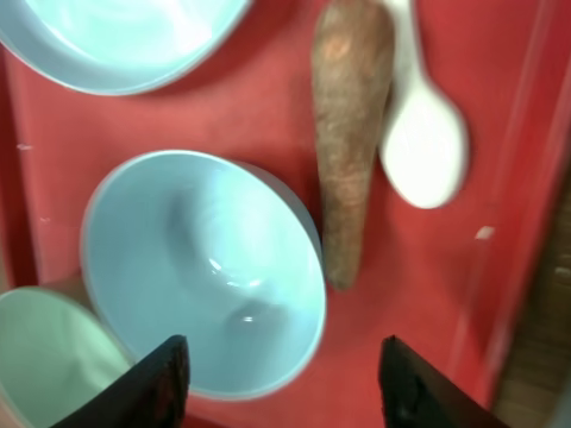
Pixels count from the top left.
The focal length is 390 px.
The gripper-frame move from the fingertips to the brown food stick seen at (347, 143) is 0.025 m right, 0.033 m up and 0.079 m forward.
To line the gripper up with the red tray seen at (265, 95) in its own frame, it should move 0.009 m left and 0.046 m up.
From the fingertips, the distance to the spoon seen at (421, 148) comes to 0.106 m.
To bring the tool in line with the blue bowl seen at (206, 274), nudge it left.
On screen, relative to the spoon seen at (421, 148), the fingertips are lower.
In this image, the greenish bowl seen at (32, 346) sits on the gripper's left.
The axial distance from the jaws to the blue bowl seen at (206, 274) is 0.112 m.
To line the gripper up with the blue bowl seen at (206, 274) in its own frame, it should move 0.045 m left and 0.051 m down.
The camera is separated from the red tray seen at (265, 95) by 0.183 m.
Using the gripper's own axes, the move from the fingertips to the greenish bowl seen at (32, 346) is 0.157 m left, 0.103 m down and 0.109 m forward.
